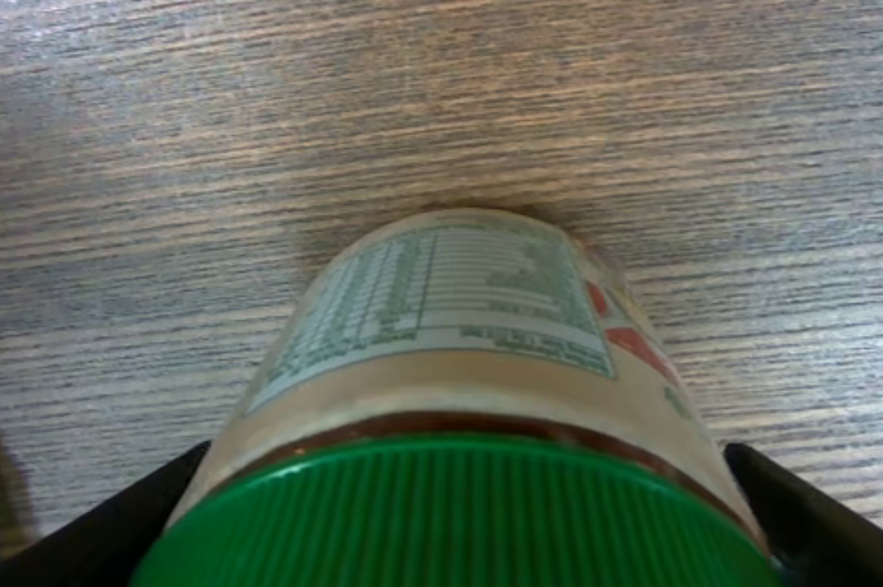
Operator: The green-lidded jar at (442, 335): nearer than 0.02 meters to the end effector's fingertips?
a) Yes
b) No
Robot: b
